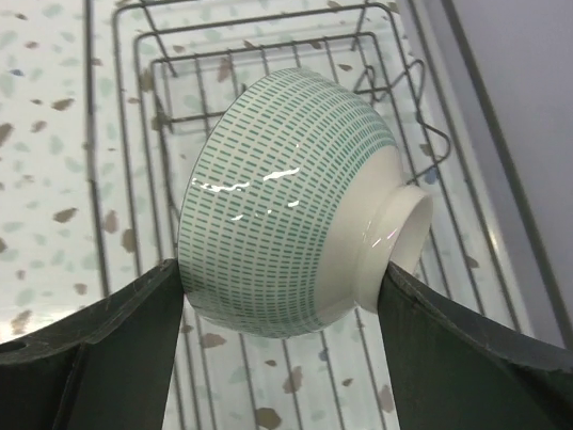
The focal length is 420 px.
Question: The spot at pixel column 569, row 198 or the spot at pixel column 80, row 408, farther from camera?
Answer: the spot at pixel column 569, row 198

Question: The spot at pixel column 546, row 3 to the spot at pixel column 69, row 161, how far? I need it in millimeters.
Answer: 412 mm

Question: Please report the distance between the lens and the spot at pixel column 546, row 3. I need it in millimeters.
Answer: 324 mm

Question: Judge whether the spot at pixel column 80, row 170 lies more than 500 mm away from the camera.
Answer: no

